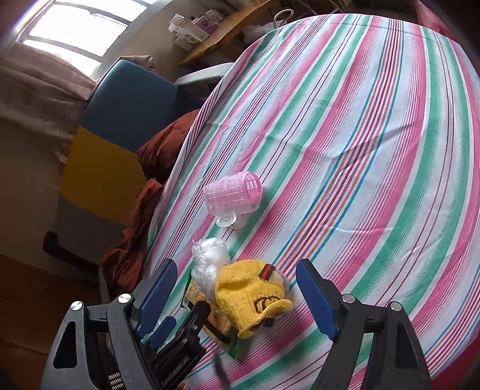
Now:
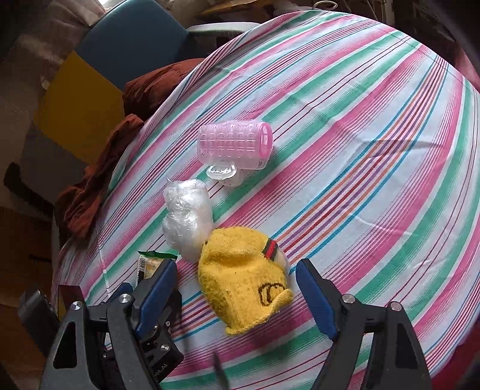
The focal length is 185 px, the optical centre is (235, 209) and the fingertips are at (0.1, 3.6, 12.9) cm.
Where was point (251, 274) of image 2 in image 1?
[248, 292]
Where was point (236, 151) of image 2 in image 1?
[232, 202]
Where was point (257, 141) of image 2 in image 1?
[244, 191]
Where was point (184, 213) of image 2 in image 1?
[206, 266]
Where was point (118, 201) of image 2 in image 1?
[158, 255]
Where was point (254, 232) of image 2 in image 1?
[252, 262]
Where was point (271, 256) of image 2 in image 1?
[266, 277]
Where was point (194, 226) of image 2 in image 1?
[213, 275]
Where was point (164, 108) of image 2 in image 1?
[175, 171]
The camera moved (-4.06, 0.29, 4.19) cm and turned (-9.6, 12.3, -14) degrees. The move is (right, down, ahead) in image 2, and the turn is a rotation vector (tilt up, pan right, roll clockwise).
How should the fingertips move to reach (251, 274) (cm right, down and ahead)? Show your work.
Same point in image 1: (248, 292)
Lens distortion: small
Corrected for the turn = (248, 292) rotated by (9.6, -12.3, 14) degrees = (193, 254)
Disparity in x = 193 - 251 = -58 px
Pixels from centre = 193 - 235 = -42 px
Depth = (focal length × move right - pixels from centre × move ahead) / disparity = (185 × (-4.06) - (-42) × 4.19) / (-58) = (-751.1 - (-175.98)) / (-58) = -575.12 / (-58) = 9.9 cm
Right of the camera ≈ 0.9 cm
Down from the camera ≈ 3.7 cm
Offset = (right, down, depth) - fingertips = (0.9, 3.7, 9.9) - (0.1, 3.6, 12.9) = (0.8, 0.1, -3.0) cm
Between the fingers? maybe
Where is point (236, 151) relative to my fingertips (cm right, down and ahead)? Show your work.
Same point in image 1: (232, 202)
Lens distortion: small
Corrected for the turn = (232, 202) rotated by (9.6, -12.3, 14) degrees = (197, 165)
Disparity in x = 197 - 236 = -39 px
Pixels from centre = 197 - 235 = -38 px
Depth = (focal length × move right - pixels from centre × move ahead) / disparity = (185 × (-4.06) - (-38) × 4.19) / (-39) = (-751.1 - (-159.22)) / (-39) = -591.88 / (-39) = 15.2 cm
Right of the camera ≈ 0.0 cm
Down from the camera ≈ -4.9 cm
Offset = (right, down, depth) - fingertips = (0.0, -4.9, 15.2) - (0.1, 3.6, 12.9) = (-0.1, -8.5, 2.3) cm
Between the fingers? no
